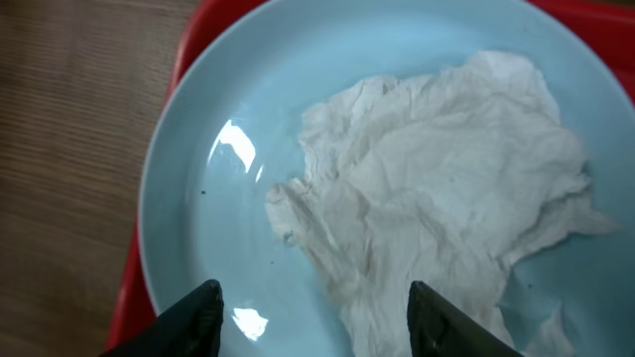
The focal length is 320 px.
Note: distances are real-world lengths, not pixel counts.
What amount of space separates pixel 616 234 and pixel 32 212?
262mm

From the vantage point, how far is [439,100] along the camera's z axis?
12.4 centimetres

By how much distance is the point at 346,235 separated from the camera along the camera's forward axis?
0.131 metres

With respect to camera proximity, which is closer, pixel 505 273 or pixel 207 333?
pixel 207 333

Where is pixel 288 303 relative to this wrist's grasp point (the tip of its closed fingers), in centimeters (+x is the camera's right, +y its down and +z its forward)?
(-1.2, 2.1, 4.8)

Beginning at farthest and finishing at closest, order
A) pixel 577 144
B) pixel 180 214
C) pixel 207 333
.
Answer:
pixel 180 214
pixel 577 144
pixel 207 333

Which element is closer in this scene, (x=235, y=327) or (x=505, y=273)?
(x=505, y=273)

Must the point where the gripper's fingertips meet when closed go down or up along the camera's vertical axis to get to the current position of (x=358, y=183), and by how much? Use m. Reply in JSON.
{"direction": "up", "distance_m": 0.032}

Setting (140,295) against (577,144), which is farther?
(140,295)

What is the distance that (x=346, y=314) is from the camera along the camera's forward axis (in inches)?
5.23

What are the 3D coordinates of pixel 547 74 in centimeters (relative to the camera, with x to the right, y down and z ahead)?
(8.3, -3.7, 11.4)

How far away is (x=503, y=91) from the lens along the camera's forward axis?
0.119m

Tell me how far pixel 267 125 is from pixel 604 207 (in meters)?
0.132

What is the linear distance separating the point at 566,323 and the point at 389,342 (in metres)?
0.066

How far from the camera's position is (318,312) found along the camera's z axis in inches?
5.54

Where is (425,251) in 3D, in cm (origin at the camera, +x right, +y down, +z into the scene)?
(4.2, 2.8, 12.2)

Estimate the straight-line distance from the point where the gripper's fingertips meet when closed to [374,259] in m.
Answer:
0.040

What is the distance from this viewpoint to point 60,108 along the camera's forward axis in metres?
0.166

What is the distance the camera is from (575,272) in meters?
0.120

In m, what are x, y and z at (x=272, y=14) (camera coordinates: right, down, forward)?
(-0.016, -0.062, 0.121)

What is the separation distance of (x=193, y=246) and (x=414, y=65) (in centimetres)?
12.3

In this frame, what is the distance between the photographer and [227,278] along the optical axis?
5.71 inches

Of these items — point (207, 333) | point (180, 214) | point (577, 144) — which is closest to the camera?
point (207, 333)

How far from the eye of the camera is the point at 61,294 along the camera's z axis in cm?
16.7

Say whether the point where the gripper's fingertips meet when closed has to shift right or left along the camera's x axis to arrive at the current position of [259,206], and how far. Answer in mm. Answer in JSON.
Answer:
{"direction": "left", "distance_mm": 25}

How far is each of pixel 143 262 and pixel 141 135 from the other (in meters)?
0.064

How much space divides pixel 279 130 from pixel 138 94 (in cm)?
7.6
